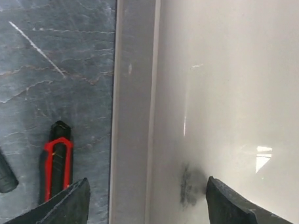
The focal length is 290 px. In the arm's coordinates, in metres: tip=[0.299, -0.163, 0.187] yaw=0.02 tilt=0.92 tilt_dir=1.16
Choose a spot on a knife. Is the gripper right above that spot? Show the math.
Knife: pixel (58, 162)
Spot straight below the gripper: (145, 184)
Error right in the image ≈ -0.014 m
Error up in the image ≈ -0.004 m
Image right, in the arm's axes = (cos(yaw), sin(yaw)) = (cos(0.02), sin(0.02)) = (1.000, 0.020)
Image up, in the arm's axes = (-sin(yaw), cos(yaw)) = (-0.020, 1.000)
Move = error right × image right + error up × image up = -0.014 × (1.000, 0.020) + (-0.004) × (-0.020, 1.000) = (-0.014, -0.004) m
Goal = tip + move = (0.299, -0.163) + (-0.014, -0.004) = (0.285, -0.167) m
Distance to move = √((-0.014)² + (-0.004)²) = 0.015 m
Lined up (within 0.02 m)? 0.015 < 0.02, so yes
